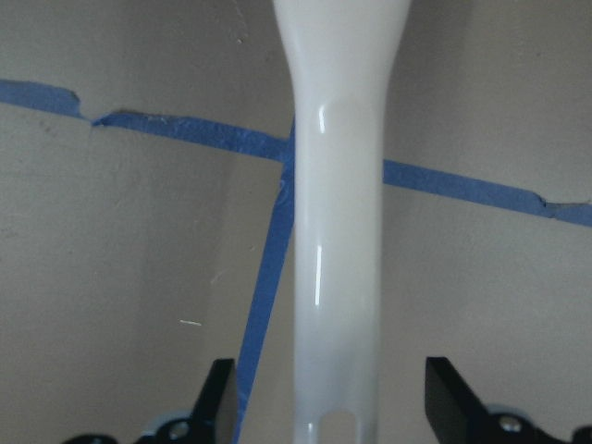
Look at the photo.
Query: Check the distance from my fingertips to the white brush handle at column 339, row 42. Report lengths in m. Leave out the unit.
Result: 0.117
